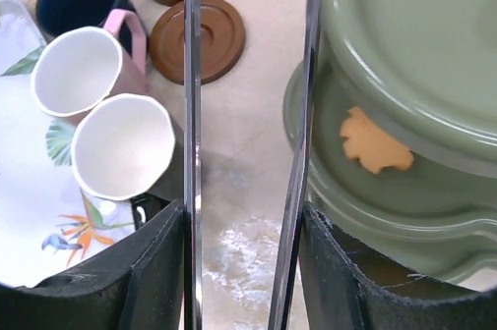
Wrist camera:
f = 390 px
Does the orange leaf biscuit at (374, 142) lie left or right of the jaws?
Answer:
right
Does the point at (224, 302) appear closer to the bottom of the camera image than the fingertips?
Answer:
yes
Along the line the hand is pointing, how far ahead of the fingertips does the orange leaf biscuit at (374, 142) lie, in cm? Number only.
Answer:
6.6
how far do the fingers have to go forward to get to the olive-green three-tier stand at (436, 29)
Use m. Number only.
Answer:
0.024
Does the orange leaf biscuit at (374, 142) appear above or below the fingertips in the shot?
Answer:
above
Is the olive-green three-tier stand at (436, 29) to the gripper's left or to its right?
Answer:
right
